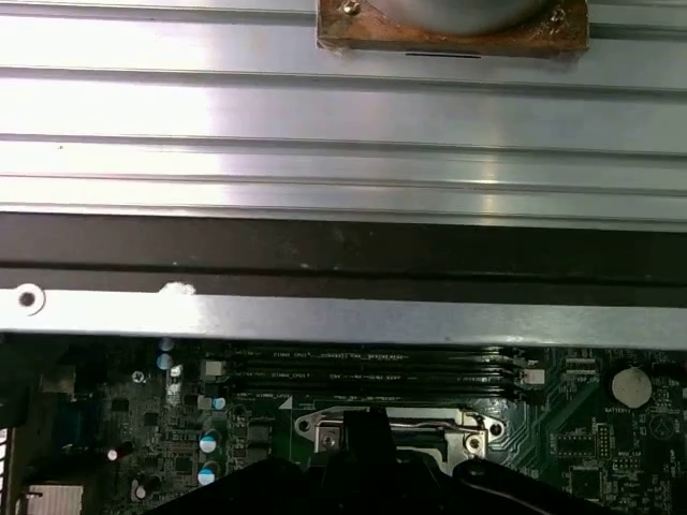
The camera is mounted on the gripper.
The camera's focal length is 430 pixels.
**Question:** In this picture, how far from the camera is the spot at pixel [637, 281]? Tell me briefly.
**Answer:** 6.5 centimetres.

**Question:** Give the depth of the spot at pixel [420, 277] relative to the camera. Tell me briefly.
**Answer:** Estimated at 6.5 centimetres.

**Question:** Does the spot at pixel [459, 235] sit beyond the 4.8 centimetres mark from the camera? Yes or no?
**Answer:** Yes

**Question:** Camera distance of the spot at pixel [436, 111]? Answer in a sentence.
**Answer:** I'd say 24.8 centimetres.

